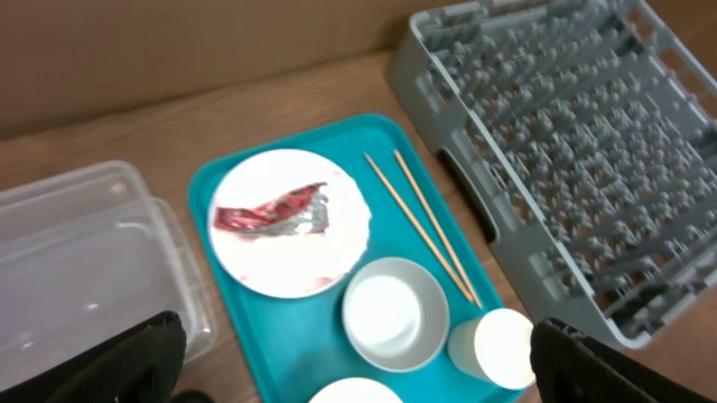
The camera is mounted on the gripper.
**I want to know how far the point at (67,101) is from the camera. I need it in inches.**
16.3 inches

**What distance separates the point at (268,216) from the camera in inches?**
16.0 inches

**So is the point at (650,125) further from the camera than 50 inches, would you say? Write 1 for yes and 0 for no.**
0

